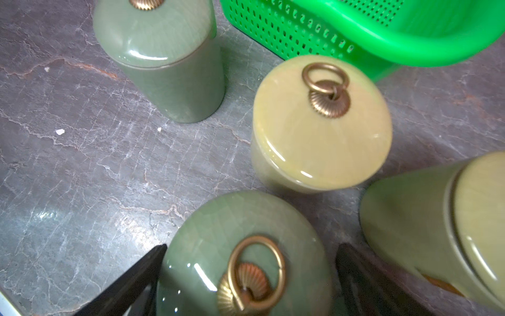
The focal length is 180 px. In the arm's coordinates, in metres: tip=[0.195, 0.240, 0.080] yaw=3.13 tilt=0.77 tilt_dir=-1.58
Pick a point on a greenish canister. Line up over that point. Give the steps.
Greenish canister: at (244, 215)
Going straight down, the gripper lands at: (250, 256)
Error right in the picture ≈ -0.002 m
Error up in the picture ≈ 0.019 m
Picture right, in the arm's axes = (cos(yaw), sin(yaw)) = (cos(3.13), sin(3.13)) = (-1.000, 0.012)
Picture up, in the arm's axes = (-sin(yaw), cos(yaw)) = (-0.012, -1.000)
Move = error right × picture right + error up × picture up = -0.002 × (-1.000, 0.012) + 0.019 × (-0.012, -1.000) = (0.002, -0.019) m
Target = tip + move = (0.195, 0.240) + (0.002, -0.019) = (0.197, 0.221) m
Distance to move = √(0.002² + (-0.019)²) = 0.019 m
Already lined up (within 0.02 m)? 0.019 < 0.02, so yes
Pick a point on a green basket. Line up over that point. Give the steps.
Green basket: at (379, 34)
Going straight down, the gripper lands at: (250, 256)
Error right in the picture ≈ 0.075 m
Error up in the picture ≈ 0.112 m
Picture right, in the arm's axes = (cos(yaw), sin(yaw)) = (cos(3.13), sin(3.13)) = (-1.000, 0.012)
Picture up, in the arm's axes = (-sin(yaw), cos(yaw)) = (-0.012, -1.000)
Move = error right × picture right + error up × picture up = 0.075 × (-1.000, 0.012) + 0.112 × (-0.012, -1.000) = (-0.076, -0.111) m
Target = tip + move = (0.195, 0.240) + (-0.076, -0.111) = (0.119, 0.129) m
Distance to move = √((-0.076)² + (-0.111)²) = 0.135 m
Already lined up (within 0.02 m)? 0.135 ≥ 0.02, so no
